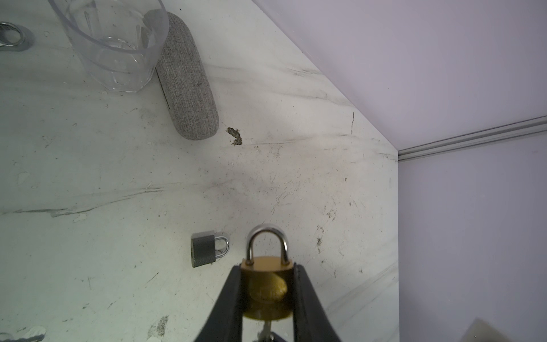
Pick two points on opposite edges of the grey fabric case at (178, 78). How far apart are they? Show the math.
Actual size: about 5.9 cm
Opposite edges: (160, 84), (204, 70)
Apparent size = sqrt((204 - 160)^2 + (84 - 70)^2) = 46 px
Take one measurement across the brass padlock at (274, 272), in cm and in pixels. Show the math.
Actual size: about 2.2 cm
Opposite edges: (241, 272), (293, 272)
Apparent size = 293 - 241 = 52 px
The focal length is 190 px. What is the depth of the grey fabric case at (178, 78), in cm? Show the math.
Depth = focal length * actual size / apparent size = 190 * 5.9 / 46 = 24.4 cm
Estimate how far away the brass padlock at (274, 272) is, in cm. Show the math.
Depth = focal length * actual size / apparent size = 190 * 2.2 / 52 = 8.0 cm
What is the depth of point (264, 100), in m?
0.363
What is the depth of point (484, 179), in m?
0.534
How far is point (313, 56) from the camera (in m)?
0.481
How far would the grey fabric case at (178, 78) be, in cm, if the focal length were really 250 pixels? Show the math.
Depth = focal length * actual size / apparent size = 250 * 5.9 / 46 = 32.1 cm
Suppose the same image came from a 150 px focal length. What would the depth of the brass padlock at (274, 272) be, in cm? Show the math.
Depth = focal length * actual size / apparent size = 150 * 2.2 / 52 = 6.3 cm
